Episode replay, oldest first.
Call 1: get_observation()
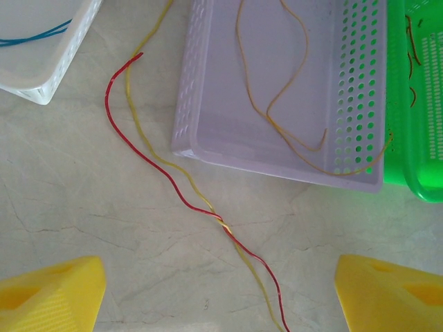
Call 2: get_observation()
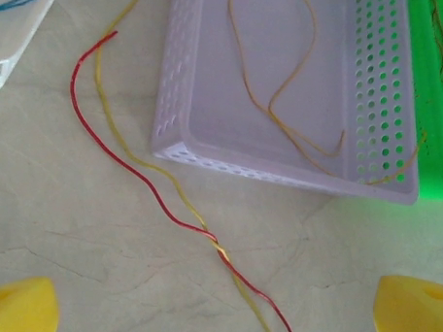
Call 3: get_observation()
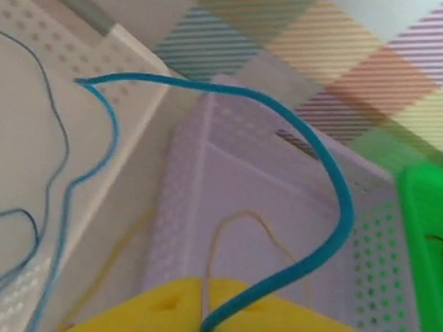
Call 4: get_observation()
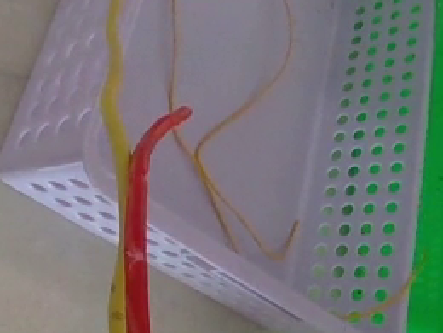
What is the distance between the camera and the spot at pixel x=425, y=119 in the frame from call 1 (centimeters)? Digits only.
51.9
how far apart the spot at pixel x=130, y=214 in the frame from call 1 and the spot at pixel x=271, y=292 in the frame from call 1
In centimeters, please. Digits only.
20.4
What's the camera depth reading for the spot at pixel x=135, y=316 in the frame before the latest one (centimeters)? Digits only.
7.8
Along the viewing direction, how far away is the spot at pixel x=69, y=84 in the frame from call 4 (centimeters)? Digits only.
28.3
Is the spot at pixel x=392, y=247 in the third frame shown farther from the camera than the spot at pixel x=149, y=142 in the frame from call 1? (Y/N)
Y
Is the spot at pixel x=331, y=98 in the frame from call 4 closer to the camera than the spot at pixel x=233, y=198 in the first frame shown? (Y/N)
N
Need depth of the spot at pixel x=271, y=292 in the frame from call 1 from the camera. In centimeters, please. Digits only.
34.1
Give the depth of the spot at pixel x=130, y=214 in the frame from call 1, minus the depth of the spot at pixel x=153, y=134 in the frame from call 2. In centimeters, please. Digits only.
-4.4
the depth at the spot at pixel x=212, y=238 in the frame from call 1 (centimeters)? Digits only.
30.9
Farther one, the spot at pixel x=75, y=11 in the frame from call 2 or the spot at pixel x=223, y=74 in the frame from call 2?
spot at pixel x=223, y=74 in the frame from call 2
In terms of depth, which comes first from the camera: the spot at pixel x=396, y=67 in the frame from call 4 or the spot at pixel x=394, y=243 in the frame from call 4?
spot at pixel x=394, y=243 in the frame from call 4
